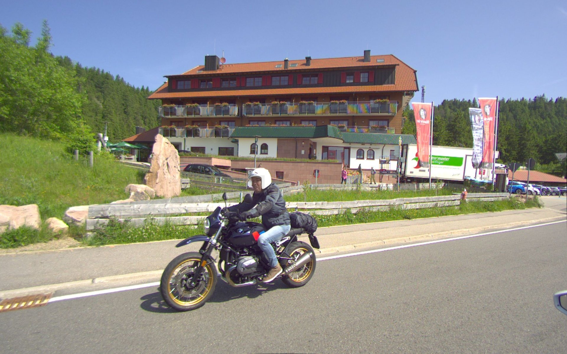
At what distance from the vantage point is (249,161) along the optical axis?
30.6 meters

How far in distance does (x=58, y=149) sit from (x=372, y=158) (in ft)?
101

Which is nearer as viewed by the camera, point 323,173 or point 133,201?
point 133,201

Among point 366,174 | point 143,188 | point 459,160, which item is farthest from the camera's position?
point 366,174

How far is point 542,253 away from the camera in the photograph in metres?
6.23

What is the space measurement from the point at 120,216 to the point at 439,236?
26.6 ft

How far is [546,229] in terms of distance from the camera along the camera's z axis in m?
9.36

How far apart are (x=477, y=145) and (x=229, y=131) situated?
28.9 m

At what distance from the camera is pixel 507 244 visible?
7.07m

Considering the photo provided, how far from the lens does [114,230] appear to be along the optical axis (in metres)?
6.10

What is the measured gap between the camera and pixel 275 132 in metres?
32.6

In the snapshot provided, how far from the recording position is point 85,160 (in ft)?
34.9

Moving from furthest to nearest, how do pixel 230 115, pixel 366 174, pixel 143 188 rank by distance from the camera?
pixel 230 115
pixel 366 174
pixel 143 188

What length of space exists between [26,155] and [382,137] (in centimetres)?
3255

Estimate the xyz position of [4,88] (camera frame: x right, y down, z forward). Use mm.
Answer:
(-13051, -4063, 13509)

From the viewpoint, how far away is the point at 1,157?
9425mm

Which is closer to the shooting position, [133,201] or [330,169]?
[133,201]

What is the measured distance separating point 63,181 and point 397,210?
11.3 metres

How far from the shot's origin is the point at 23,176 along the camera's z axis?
8495mm

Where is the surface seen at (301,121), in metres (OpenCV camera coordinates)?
(2.12, -7.53, 39.58)

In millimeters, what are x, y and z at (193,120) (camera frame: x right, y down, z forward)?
(-13620, -8403, 43004)

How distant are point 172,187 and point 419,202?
10.3 meters

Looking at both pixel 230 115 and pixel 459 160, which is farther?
pixel 230 115
